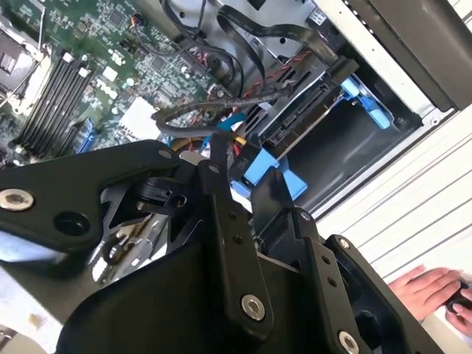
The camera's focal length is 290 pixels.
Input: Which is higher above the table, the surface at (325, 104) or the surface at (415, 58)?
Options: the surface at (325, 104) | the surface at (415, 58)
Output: the surface at (415, 58)
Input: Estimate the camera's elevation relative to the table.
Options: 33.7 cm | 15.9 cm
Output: 33.7 cm
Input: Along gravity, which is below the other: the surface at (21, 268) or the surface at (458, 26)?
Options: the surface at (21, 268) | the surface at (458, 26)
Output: the surface at (458, 26)
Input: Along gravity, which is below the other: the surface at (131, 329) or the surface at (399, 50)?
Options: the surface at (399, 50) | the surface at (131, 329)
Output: the surface at (399, 50)
